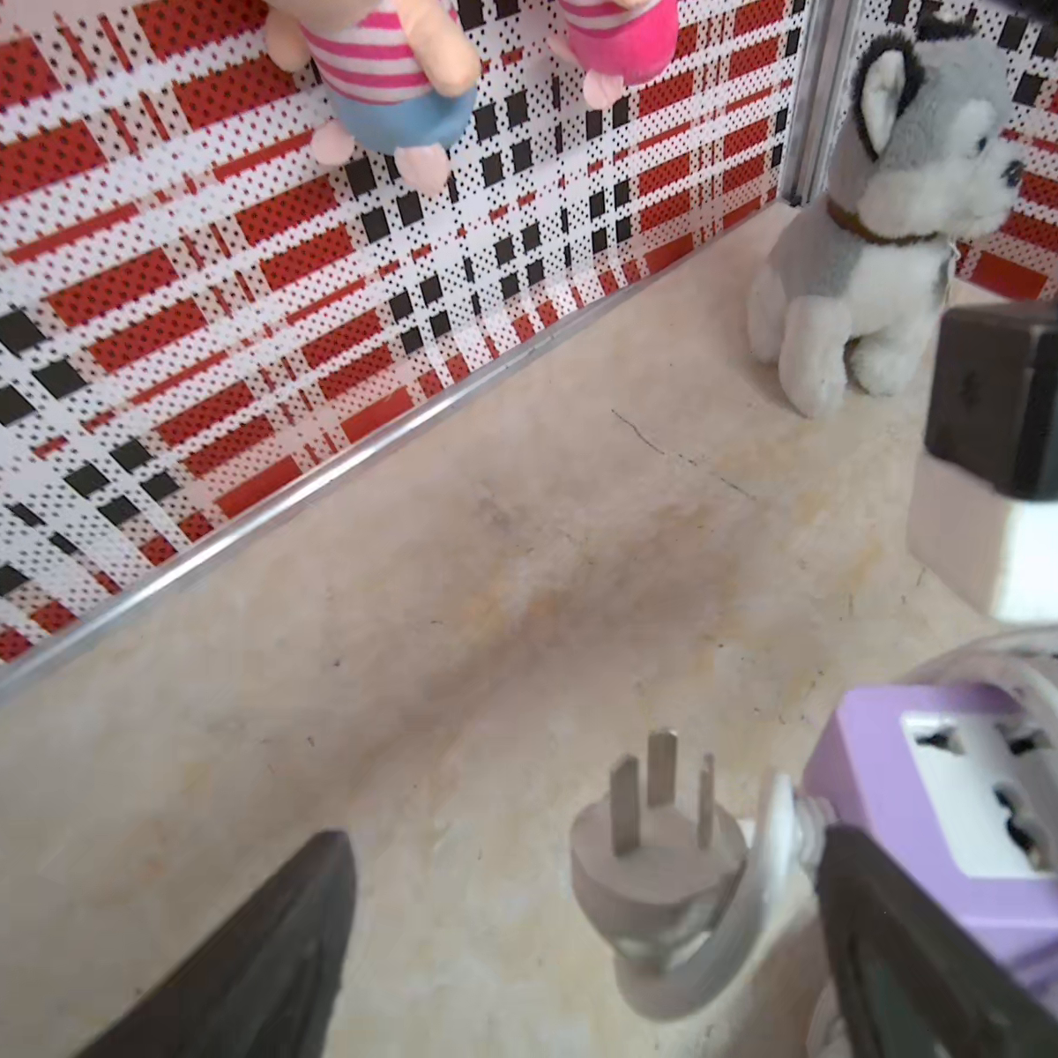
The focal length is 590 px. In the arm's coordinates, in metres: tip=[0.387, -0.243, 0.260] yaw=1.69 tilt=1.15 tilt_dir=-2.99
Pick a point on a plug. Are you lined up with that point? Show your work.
Plug: at (659, 861)
Spot straight below the gripper: (590, 884)
Gap right in the image ≈ 0.013 m
Gap up in the image ≈ 0.004 m
Image right, in the arm's axes = (cos(yaw), sin(yaw)) = (cos(1.69), sin(1.69)) = (-0.119, 0.993)
Image up, in the arm's axes = (-sin(yaw), cos(yaw)) = (-0.993, -0.119)
Move = gap right × image right + gap up × image up = 0.013 × (-0.119, 0.993) + 0.004 × (-0.993, -0.119) = (-0.006, 0.012) m
Goal = tip + move = (0.387, -0.243) + (-0.006, 0.012) = (0.381, -0.231) m
Length of the move = √((-0.006)² + 0.012²) = 0.013 m
Lined up (within 0.02 m)? 0.013 < 0.02, so yes
